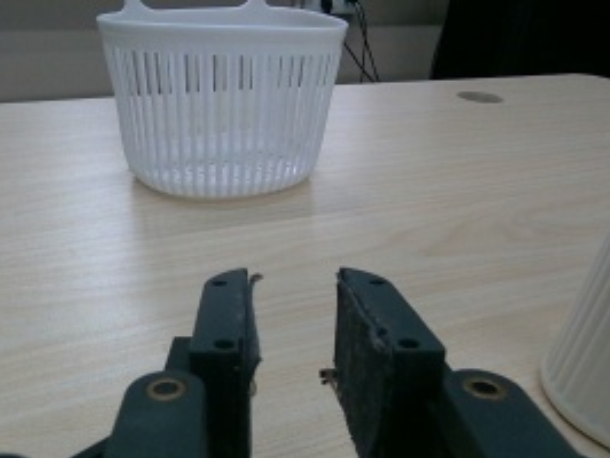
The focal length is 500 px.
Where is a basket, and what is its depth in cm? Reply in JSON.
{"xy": [223, 72], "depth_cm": 25.4}
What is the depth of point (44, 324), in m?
0.199
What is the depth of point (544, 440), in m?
0.058
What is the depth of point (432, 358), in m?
0.072
